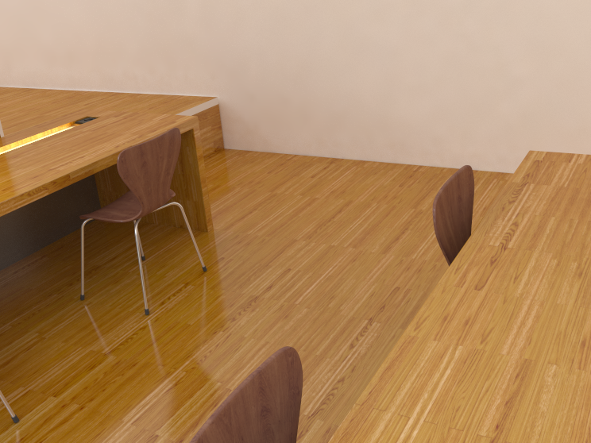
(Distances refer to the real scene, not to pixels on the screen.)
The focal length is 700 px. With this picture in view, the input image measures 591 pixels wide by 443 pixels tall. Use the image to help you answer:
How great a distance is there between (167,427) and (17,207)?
99 centimetres

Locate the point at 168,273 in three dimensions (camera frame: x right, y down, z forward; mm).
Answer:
(-582, 239, 3262)

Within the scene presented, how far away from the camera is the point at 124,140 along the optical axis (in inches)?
124

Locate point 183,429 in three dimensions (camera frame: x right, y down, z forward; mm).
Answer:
(-352, 654, 2232)

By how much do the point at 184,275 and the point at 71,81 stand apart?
2.93 meters

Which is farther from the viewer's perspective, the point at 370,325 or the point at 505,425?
the point at 370,325

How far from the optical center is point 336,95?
14.6 feet

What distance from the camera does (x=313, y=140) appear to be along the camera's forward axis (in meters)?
4.67

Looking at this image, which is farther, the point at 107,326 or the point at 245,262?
the point at 245,262

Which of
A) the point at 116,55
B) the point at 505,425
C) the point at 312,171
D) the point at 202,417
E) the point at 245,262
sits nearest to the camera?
the point at 505,425

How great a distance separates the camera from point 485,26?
3.86 metres

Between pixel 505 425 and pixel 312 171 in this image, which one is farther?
pixel 312 171

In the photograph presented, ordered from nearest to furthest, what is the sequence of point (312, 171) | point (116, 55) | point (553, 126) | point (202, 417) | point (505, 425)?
point (505, 425) → point (202, 417) → point (553, 126) → point (312, 171) → point (116, 55)

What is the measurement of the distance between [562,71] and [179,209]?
218cm

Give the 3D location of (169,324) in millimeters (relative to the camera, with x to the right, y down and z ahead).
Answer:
(-503, 411, 2839)

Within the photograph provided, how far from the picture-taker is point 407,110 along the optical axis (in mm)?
4268

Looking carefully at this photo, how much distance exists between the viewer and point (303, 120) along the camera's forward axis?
4651 millimetres

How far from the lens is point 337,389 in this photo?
7.70ft

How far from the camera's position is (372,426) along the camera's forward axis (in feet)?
4.11

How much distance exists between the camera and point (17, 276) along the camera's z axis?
3.37 metres

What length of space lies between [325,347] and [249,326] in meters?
0.34

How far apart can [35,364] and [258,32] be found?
2.69 meters

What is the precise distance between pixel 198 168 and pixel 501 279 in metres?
2.13
